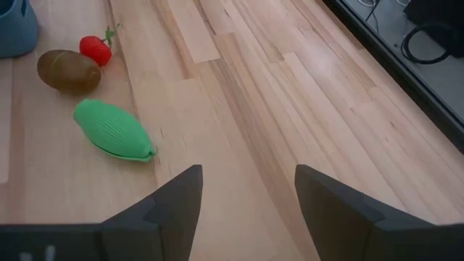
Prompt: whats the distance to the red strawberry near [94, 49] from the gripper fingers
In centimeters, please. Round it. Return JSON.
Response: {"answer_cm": 30}

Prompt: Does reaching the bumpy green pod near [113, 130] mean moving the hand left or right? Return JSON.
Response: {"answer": "left"}

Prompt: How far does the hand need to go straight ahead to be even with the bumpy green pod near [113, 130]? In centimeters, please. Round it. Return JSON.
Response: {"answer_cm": 13}

